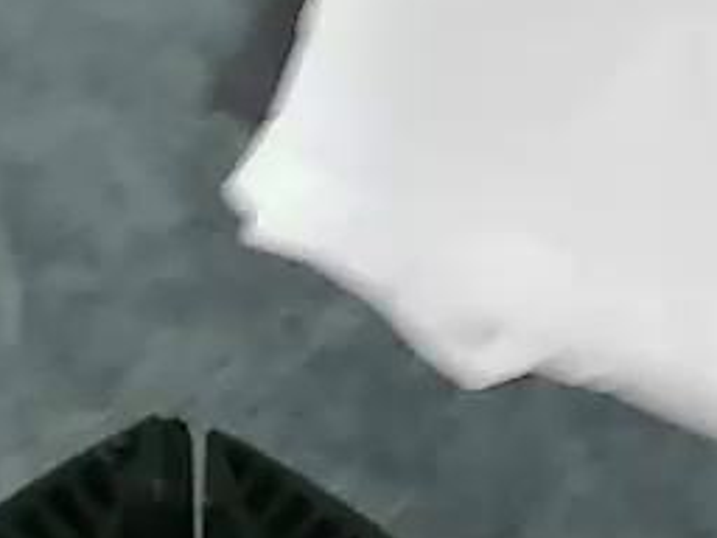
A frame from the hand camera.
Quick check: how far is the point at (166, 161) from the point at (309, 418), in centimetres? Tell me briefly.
Straight-line distance, the point at (166, 161) to the point at (309, 418): 6.3cm.
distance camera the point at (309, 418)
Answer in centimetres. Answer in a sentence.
The point at (309, 418) is at a depth of 27.1cm.
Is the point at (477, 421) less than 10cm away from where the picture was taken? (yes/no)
No.
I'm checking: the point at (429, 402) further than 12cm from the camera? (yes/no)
Yes.
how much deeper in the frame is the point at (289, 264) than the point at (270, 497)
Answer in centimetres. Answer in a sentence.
The additional distance from the camera to the point at (289, 264), beyond the point at (270, 497), is 14.6cm.
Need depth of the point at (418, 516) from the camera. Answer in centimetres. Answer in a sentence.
Measured from the camera, the point at (418, 516) is 27.2cm away.
